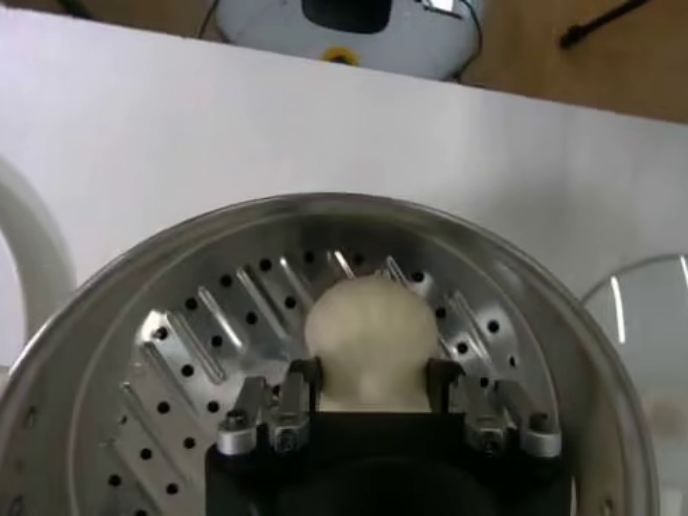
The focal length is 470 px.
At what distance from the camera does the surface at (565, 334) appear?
Roughly 0.233 m.

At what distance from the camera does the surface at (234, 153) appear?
Roughly 0.396 m.

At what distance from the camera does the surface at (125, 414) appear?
Roughly 0.258 m.

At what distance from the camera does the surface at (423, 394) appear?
Roughly 0.228 m.

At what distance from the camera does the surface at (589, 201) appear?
Roughly 0.426 m.

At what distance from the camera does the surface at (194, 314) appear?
Roughly 0.253 m.

